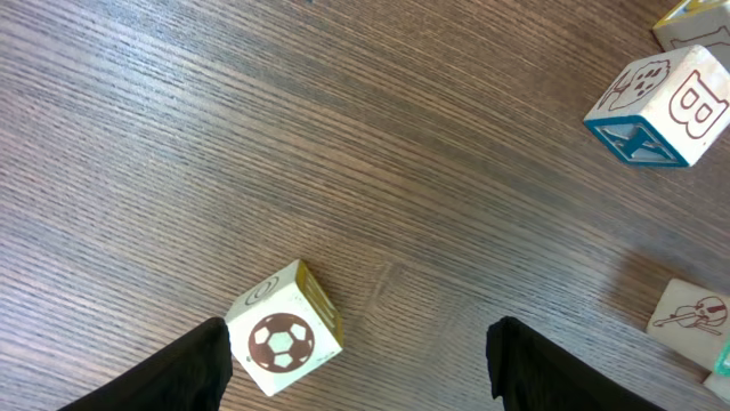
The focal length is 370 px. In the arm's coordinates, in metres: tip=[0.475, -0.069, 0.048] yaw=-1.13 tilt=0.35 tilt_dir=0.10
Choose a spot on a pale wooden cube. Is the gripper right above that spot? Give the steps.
Pale wooden cube: at (657, 119)
Spot straight below the gripper: (346, 270)
Offset right in the picture: about 0.105 m
Offset up in the picture: about 0.060 m
Picture right, in the arm's axes = (cos(yaw), sin(yaw)) = (cos(-1.13), sin(-1.13)) = (0.427, -0.904)
Picture up, in the arm's axes = (-sin(yaw), cos(yaw)) = (0.904, 0.427)
Move = offset right * picture right + offset up * picture up = 0.105 * (0.427, -0.904) + 0.060 * (0.904, 0.427) = (0.099, -0.069) m
Goal = tip + move = (0.475, -0.069) + (0.099, -0.069) = (0.574, -0.138) m
Length of the move = sqrt(0.099^2 + (-0.069)^2) = 0.121 m
Lined up (within 0.02 m)? 0.121 >= 0.02, so no
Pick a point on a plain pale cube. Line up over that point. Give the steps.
Plain pale cube: at (688, 325)
Spot straight below the gripper: (346, 270)
Offset right in the picture: about 0.147 m
Offset up in the picture: about -0.024 m
Picture right, in the arm's axes = (cos(yaw), sin(yaw)) = (cos(-1.13), sin(-1.13)) = (0.427, -0.904)
Picture up, in the arm's axes = (-sin(yaw), cos(yaw)) = (0.904, 0.427)
Move = offset right * picture right + offset up * picture up = 0.147 * (0.427, -0.904) + (-0.024) * (0.904, 0.427) = (0.041, -0.143) m
Goal = tip + move = (0.475, -0.069) + (0.041, -0.143) = (0.516, -0.212) m
Length of the move = sqrt(0.041^2 + (-0.143)^2) = 0.149 m
Lined up before moving (within 0.02 m)? 0.149 >= 0.02, so no
